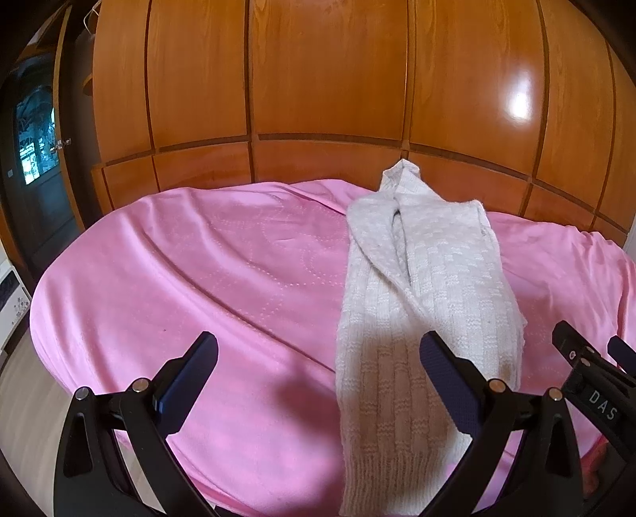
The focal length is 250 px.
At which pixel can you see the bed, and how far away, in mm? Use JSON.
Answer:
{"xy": [179, 278], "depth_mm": 316}

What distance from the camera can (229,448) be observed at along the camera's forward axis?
15.9 cm

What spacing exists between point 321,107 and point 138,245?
1.732ft

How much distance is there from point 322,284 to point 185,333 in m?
0.191

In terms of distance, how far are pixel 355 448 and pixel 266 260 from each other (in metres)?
0.290

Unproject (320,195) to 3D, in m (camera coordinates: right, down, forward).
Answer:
(0.004, -0.159, 0.544)

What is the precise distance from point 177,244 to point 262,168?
360 millimetres

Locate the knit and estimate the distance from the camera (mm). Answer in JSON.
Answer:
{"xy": [417, 286], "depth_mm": 265}

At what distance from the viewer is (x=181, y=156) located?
0.670 m

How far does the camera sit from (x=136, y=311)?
271mm

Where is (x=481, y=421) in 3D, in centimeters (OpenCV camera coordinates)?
(5.0, 4.8, 5.1)

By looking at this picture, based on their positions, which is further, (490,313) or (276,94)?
(276,94)

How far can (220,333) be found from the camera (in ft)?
0.839

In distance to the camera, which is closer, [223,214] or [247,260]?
[247,260]

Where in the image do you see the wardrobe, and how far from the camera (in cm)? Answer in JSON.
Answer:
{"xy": [318, 80], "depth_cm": 48.2}

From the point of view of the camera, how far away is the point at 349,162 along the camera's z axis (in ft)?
1.957

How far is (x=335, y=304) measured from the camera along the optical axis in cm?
30.3

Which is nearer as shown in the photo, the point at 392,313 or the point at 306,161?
the point at 392,313

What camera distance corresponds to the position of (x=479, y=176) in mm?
521

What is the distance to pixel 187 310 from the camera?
280 millimetres
